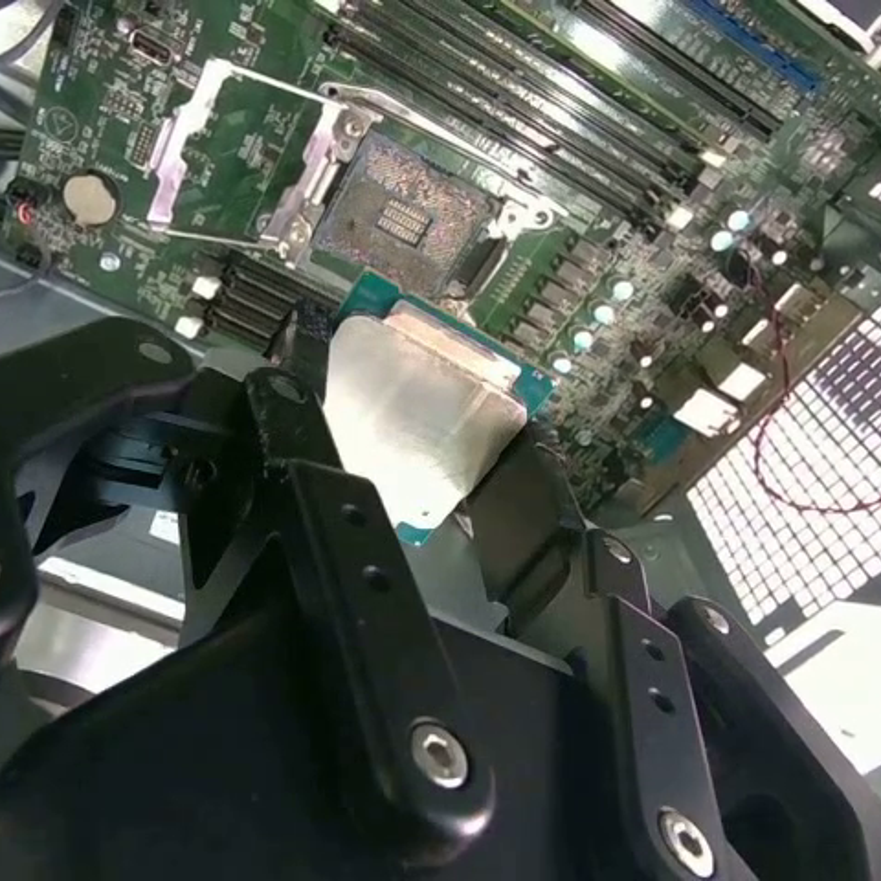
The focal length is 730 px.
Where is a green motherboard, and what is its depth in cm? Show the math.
Pixel: (608, 182)
Endpoints: (54, 254), (828, 254)
Span in pixels = 828 − 54 = 774 px
True span ≈ 31.7 cm
Distance from the camera = focal length × true span / span in pixels = 730 × 31.7 / 774 = 29.9 cm
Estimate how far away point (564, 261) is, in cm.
29.2
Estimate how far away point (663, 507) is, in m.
0.328
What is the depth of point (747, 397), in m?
0.301
